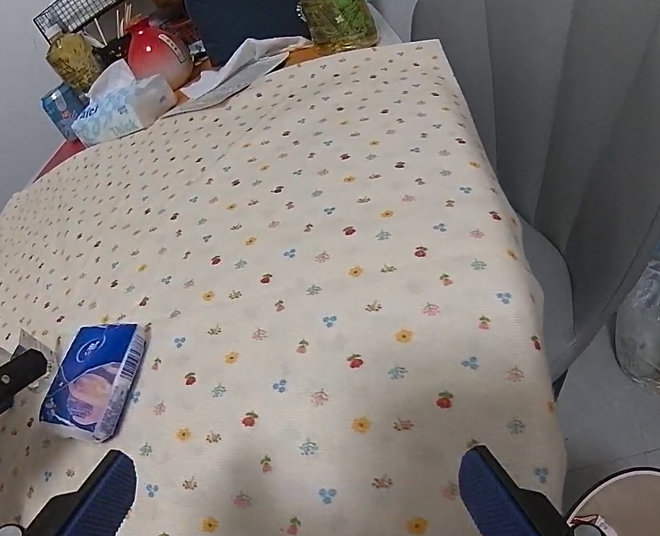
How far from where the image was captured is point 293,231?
261 mm

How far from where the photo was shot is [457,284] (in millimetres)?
202

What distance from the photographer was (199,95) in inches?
20.51

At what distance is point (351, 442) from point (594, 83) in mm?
500

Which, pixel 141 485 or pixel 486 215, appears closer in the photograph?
pixel 141 485

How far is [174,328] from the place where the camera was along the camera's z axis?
0.23 m

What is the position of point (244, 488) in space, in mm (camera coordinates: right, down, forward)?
(-36, 95, 156)

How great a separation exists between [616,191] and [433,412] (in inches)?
15.45

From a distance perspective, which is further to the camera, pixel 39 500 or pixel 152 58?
pixel 152 58

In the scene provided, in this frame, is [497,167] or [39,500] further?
[497,167]

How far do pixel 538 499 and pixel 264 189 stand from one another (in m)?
0.27

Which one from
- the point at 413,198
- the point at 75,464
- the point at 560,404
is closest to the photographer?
the point at 75,464

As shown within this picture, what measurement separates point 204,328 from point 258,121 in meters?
0.25

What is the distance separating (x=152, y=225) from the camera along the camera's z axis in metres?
0.32

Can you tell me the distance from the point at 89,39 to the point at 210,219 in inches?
27.46

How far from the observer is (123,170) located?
0.42 metres

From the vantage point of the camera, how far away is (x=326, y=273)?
22.9cm

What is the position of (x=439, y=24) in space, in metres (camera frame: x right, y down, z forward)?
(0.173, -0.382, 0.540)

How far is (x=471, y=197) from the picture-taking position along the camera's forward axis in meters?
0.24

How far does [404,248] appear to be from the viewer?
227mm

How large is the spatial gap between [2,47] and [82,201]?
0.86m

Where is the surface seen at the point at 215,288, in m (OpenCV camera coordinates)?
(-0.070, 0.012, 0.245)

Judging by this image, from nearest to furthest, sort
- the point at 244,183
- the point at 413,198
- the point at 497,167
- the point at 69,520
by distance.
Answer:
the point at 69,520
the point at 413,198
the point at 244,183
the point at 497,167
